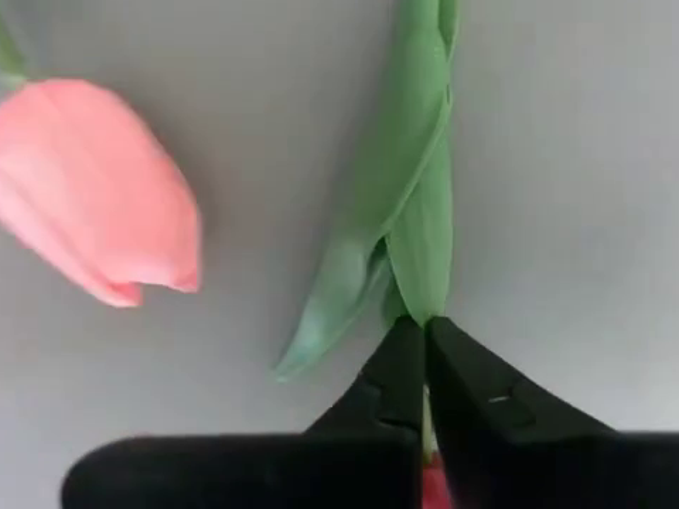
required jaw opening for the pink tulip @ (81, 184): 31 millimeters
